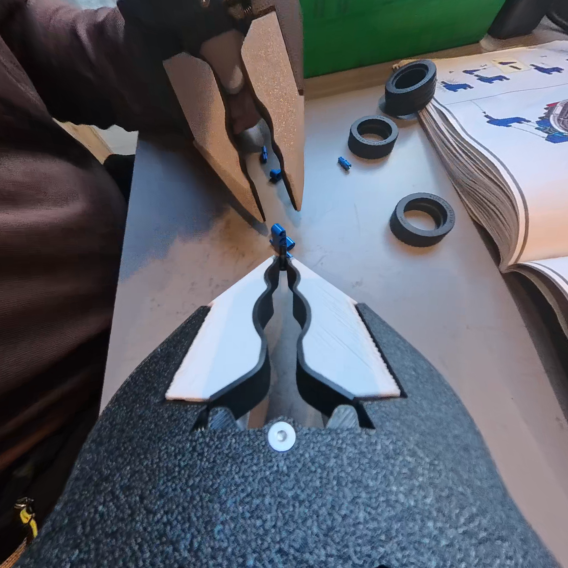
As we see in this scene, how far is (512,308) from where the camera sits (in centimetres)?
16.0

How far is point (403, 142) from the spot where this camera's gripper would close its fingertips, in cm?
18.5

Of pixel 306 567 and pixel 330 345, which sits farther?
pixel 330 345

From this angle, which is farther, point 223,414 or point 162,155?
point 162,155

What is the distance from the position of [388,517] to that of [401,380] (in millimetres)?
34

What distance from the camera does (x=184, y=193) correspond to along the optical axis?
0.23m

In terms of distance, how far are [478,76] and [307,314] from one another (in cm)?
32.0

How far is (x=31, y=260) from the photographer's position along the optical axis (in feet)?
0.54

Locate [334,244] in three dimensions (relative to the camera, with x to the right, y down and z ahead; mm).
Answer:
(41, -32, 191)

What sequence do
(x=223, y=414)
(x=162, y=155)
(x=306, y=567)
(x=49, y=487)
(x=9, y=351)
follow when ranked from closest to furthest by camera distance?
1. (x=306, y=567)
2. (x=223, y=414)
3. (x=9, y=351)
4. (x=49, y=487)
5. (x=162, y=155)

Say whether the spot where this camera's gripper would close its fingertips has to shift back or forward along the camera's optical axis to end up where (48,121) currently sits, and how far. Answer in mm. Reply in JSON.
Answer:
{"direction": "forward", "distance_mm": 51}

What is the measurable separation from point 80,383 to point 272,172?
23.8 centimetres

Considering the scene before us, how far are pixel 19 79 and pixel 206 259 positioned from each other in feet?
0.64

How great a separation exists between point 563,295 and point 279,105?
0.653ft

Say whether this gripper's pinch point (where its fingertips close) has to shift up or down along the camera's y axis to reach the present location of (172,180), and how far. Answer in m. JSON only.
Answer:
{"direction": "up", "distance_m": 0.086}

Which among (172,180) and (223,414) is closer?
(223,414)

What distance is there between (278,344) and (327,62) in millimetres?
314

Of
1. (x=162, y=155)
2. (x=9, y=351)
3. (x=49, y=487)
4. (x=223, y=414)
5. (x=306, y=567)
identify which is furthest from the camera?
(x=162, y=155)

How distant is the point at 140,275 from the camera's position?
0.19 meters

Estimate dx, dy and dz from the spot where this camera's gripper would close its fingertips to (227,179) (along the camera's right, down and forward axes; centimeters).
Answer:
(-3.6, -5.4, 0.2)

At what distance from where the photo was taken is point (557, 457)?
0.417 ft

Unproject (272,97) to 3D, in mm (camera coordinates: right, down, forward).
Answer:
(-7, -108, 138)

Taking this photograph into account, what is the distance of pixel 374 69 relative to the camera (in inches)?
10.98

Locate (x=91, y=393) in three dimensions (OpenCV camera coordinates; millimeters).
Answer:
(-165, 94, 205)

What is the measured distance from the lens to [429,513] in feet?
0.14

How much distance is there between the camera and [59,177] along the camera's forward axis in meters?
0.20

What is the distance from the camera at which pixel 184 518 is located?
41 millimetres
